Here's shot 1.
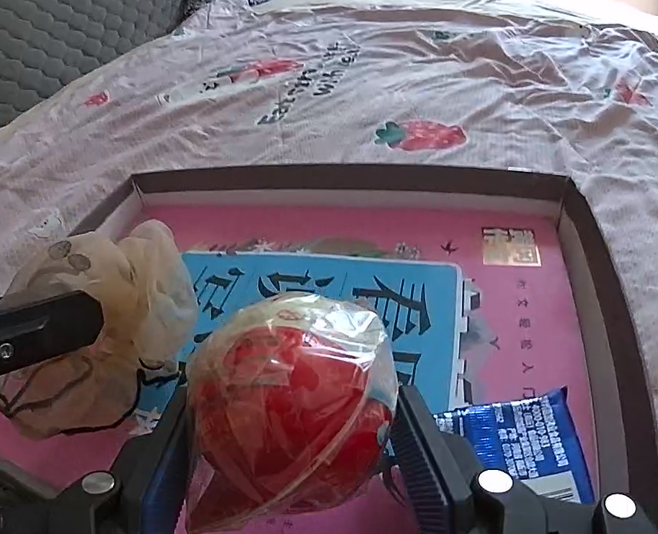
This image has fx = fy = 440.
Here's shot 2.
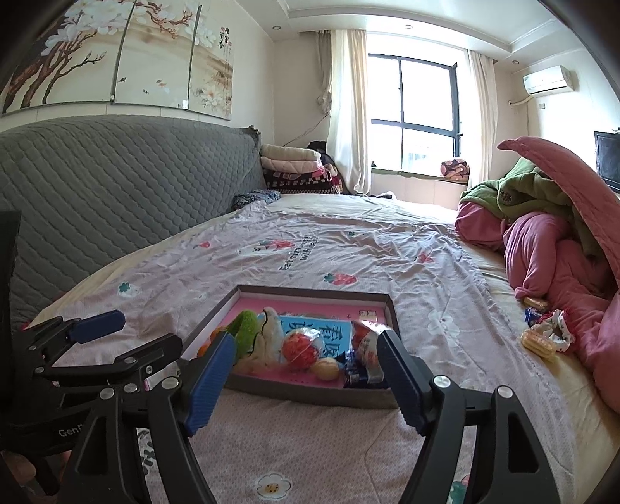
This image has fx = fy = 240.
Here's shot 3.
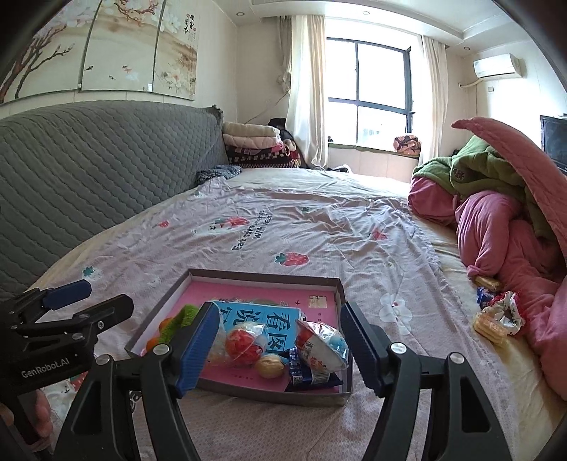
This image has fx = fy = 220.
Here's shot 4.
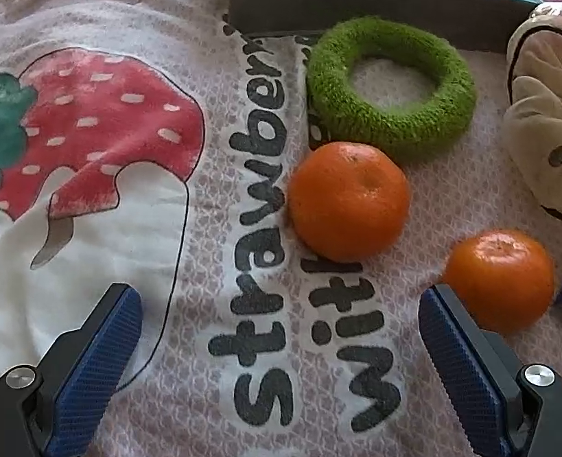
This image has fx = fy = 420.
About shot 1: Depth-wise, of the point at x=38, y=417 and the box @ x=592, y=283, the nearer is the point at x=38, y=417.
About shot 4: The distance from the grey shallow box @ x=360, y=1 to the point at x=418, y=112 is 72mm.
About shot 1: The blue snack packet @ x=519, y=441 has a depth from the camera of 120mm.
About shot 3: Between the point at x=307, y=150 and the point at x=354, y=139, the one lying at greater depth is the point at x=354, y=139.
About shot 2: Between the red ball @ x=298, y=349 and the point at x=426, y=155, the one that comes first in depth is the red ball @ x=298, y=349.
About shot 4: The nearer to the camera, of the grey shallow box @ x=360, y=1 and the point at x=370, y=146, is the point at x=370, y=146.
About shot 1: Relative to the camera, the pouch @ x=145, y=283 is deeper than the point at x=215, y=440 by 55mm.
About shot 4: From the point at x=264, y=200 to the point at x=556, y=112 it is 116mm.
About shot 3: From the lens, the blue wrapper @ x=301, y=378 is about 211mm away.
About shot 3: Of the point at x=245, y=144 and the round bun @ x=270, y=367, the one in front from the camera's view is the round bun @ x=270, y=367.
